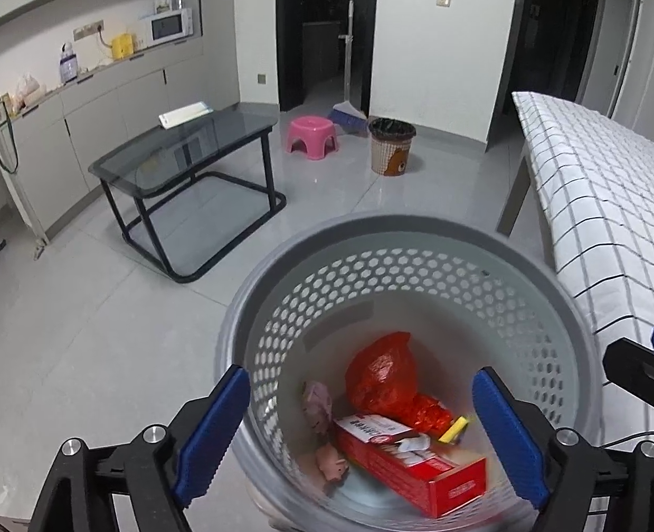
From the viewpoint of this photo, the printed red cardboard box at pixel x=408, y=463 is 0.207 m away.
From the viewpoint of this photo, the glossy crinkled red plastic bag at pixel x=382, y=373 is 0.348 m away.
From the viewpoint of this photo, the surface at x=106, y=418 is 0.808 m away.
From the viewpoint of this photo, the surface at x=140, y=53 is 1.583 m away.
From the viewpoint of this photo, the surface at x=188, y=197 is 1.666 m away.
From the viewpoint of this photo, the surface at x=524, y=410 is 0.075 m away.
